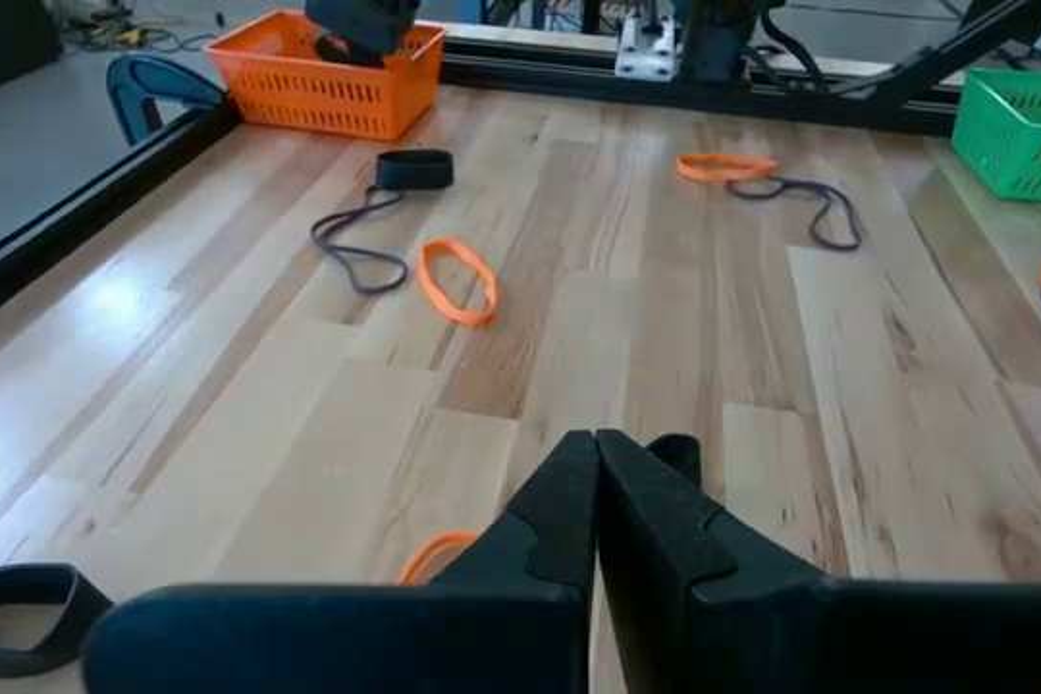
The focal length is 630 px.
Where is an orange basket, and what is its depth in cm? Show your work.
Pixel: (303, 93)
Opposite edges: (215, 64), (436, 84)
Span in pixels = √((436 − 215)² + (84 − 64)²) = 222 px
Actual span ≈ 16.1 cm
Depth = focal length × actual span ÷ span in pixels = 630 × 16.1 ÷ 222 = 45.7 cm
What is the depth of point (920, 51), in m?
0.492
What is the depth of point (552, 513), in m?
0.073
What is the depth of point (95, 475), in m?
0.243
